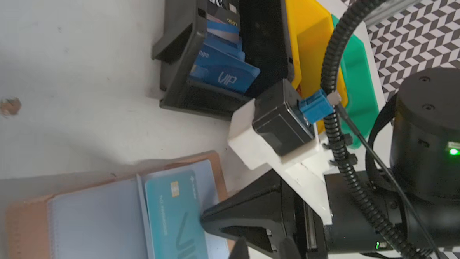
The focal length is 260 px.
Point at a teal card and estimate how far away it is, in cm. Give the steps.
Pixel: (180, 247)
Edge pixels: (153, 245), (205, 238)
Apparent span = sqrt((205 - 153)^2 + (245 - 238)^2) = 52 px
Physical span ≈ 4.5 cm
Distance = focal length * physical span / apparent span = 260 * 4.5 / 52 = 22.5 cm
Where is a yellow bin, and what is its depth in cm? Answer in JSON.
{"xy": [309, 19], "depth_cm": 40.3}
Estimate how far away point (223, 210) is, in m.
0.221
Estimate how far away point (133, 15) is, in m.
0.248
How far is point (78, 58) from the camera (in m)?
0.203
